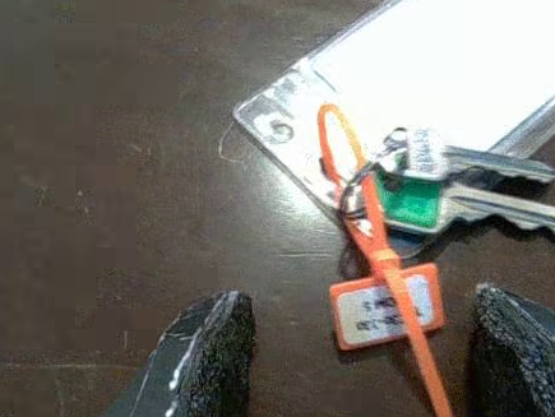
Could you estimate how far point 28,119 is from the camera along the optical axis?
143mm

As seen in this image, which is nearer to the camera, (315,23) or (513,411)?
(513,411)

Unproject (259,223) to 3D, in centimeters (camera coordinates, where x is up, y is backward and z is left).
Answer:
(-0.4, -12.4, 0.4)

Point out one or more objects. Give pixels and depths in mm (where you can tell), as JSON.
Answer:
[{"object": "orange tag", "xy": [387, 310], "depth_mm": 107}, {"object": "clear card holder", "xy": [479, 55]}]

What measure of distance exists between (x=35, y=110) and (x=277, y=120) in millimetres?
65

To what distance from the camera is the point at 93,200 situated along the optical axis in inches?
5.11

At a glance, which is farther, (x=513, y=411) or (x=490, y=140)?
(x=490, y=140)

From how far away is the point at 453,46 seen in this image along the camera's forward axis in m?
0.14

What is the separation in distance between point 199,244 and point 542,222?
3.11 inches

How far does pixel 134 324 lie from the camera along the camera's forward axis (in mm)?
111

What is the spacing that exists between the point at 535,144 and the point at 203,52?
91mm

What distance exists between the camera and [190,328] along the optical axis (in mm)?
111

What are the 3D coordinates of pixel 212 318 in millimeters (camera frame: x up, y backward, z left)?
(-24, -114, 14)

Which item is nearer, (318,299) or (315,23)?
(318,299)

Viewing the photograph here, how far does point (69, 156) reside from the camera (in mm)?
137

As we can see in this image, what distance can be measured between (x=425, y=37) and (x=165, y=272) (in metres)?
0.09

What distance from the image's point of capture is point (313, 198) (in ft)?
0.41

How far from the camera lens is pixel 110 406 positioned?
0.10 meters
